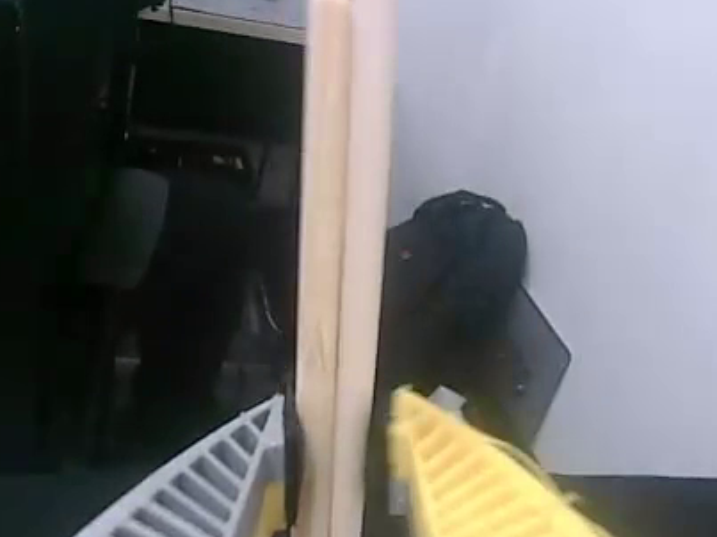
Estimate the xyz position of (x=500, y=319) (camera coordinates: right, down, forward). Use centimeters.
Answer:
(24.4, 8.7, 137.8)

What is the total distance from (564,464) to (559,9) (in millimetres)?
693

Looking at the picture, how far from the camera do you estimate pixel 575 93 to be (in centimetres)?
117.7

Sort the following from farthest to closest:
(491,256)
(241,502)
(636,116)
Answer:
1. (491,256)
2. (636,116)
3. (241,502)

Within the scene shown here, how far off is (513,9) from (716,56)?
0.46 m

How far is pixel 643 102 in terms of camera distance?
3.425ft

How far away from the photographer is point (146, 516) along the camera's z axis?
0.323ft

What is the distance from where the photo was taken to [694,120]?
96.4 centimetres

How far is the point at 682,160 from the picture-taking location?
3.239 ft

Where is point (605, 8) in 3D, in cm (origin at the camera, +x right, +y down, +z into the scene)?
(33.8, -35.6, 110.4)

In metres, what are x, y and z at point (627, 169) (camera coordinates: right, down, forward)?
(0.361, -0.133, 1.082)

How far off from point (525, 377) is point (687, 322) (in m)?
0.40

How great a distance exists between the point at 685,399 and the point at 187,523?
39.74 inches

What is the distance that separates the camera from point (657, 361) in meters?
1.05

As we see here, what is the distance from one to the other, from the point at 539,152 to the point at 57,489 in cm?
100.0

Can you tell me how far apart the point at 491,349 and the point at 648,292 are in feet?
1.26

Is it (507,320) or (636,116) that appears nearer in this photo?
(636,116)

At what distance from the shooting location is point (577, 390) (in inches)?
47.73

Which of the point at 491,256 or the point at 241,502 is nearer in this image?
the point at 241,502

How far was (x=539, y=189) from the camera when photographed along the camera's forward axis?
127.7 centimetres

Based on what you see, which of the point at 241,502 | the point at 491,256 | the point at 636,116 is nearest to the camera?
the point at 241,502

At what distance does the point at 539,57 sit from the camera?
4.124 feet
